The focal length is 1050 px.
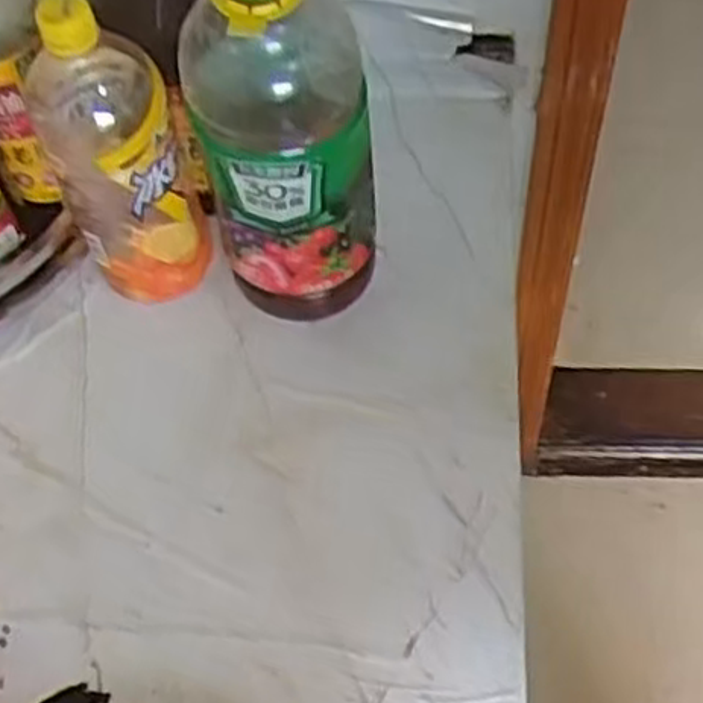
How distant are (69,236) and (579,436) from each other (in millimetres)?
918

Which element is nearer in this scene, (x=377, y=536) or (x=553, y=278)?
(x=377, y=536)

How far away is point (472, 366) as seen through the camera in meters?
0.741

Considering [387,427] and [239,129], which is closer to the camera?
[239,129]

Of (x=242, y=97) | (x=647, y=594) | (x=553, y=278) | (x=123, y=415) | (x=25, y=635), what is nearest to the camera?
(x=242, y=97)

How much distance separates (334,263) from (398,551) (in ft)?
0.620

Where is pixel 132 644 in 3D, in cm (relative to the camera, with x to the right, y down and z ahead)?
(-13.5, 18.1, 64.1)

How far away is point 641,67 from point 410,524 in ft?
3.857

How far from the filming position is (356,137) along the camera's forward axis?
2.069 ft

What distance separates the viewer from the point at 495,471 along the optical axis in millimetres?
684

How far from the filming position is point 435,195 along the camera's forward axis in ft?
2.678

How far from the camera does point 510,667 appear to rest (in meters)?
0.620

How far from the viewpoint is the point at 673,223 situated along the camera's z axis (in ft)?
6.142

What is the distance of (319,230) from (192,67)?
0.125 m

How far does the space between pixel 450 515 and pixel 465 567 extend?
3.6cm

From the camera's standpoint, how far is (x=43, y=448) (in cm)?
71.4

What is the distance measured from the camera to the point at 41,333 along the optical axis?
2.483 ft

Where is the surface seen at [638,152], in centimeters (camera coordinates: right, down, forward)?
(48.1, -33.2, 176.5)

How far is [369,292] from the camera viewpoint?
752mm

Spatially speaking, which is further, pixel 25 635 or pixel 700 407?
pixel 700 407

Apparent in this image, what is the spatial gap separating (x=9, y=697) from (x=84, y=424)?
0.615ft

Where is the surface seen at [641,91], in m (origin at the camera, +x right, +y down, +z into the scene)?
(0.456, -0.407, 1.666)

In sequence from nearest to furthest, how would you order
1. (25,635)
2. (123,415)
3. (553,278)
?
(25,635) < (123,415) < (553,278)
